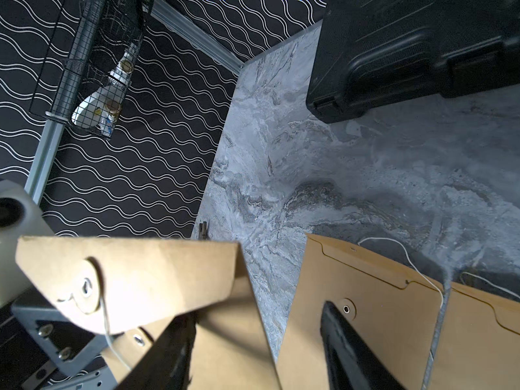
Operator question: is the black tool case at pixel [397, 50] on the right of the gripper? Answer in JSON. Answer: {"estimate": true}
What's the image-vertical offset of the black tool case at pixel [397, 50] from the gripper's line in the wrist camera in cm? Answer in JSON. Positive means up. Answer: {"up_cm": 11.0}
